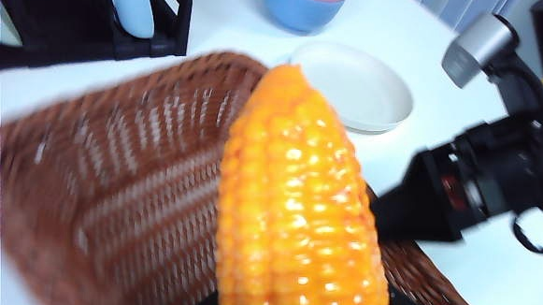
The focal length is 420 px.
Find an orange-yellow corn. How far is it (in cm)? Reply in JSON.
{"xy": [300, 266], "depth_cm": 9.3}
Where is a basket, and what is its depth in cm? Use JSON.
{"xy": [121, 192], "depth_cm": 33.0}
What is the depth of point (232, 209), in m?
0.100
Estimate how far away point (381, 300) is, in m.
0.103
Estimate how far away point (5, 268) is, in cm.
33.7
